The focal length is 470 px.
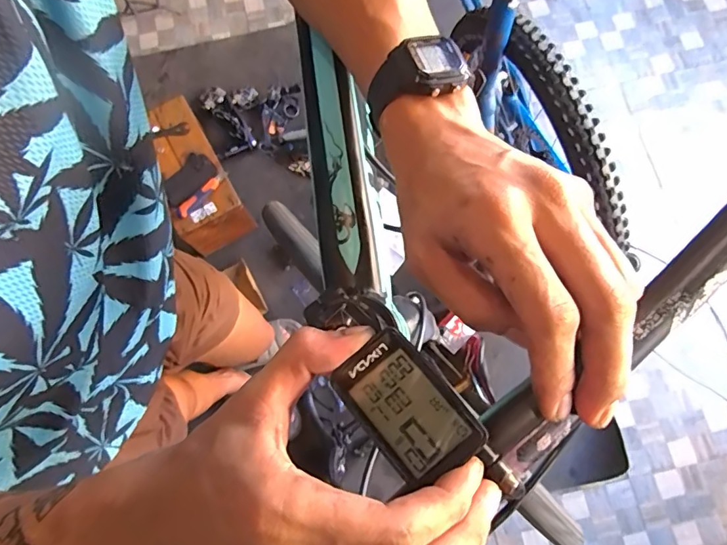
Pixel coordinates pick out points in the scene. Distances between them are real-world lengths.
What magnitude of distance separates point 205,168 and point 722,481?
1.69m

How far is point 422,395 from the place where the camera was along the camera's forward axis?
0.20m

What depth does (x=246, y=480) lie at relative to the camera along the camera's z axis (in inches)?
7.18

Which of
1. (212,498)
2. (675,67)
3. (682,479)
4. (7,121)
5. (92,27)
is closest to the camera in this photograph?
(212,498)

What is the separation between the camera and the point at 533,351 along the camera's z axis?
19.1cm

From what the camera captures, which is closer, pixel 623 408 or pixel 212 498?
pixel 212 498

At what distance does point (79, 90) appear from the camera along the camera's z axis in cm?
30.9

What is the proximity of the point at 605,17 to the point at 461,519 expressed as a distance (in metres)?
2.10

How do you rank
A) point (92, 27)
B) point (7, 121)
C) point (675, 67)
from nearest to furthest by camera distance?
point (7, 121), point (92, 27), point (675, 67)

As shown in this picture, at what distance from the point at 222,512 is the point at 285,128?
1.57 metres

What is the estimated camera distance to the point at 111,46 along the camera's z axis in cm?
30.8

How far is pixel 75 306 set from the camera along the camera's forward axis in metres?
0.32

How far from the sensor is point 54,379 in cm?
32.6

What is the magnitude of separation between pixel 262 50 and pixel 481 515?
1.85 metres

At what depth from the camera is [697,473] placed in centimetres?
131.6

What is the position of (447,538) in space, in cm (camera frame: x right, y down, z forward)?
(3.2, 10.1, 17.6)

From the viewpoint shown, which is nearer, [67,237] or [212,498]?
[212,498]

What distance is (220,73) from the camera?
5.657 ft

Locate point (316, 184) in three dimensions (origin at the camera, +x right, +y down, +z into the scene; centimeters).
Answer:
(-3.1, -5.8, 31.5)

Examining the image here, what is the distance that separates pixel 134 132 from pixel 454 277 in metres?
0.27

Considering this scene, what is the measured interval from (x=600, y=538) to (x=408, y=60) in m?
1.47

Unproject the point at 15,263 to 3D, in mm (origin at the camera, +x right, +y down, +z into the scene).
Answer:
(-204, -5, 275)
